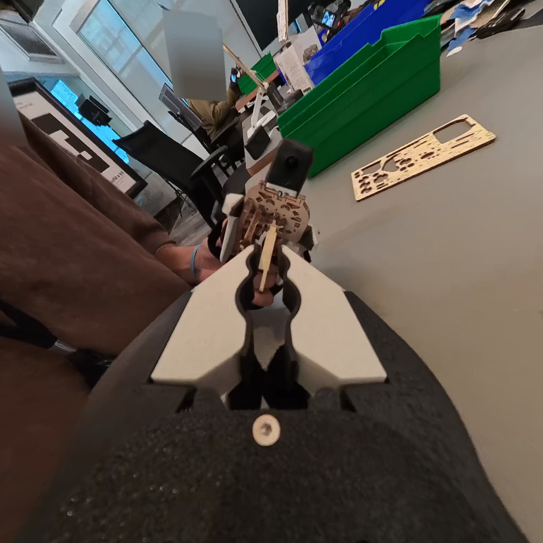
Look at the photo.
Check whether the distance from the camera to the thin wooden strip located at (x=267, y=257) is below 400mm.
Yes
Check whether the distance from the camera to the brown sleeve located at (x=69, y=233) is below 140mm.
No
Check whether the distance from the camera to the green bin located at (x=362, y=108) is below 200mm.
No
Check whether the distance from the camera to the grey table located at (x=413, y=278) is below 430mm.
Yes
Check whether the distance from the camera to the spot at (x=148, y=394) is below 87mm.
Yes
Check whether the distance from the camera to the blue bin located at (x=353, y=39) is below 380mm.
No
